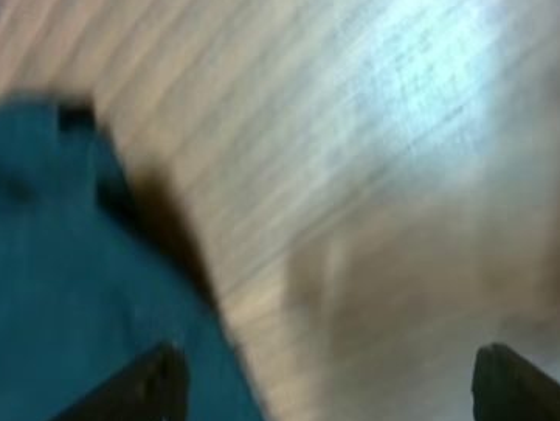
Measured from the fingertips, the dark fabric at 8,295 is 12.3 centimeters away.
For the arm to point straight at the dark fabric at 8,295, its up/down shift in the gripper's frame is 2.9 centimeters down.
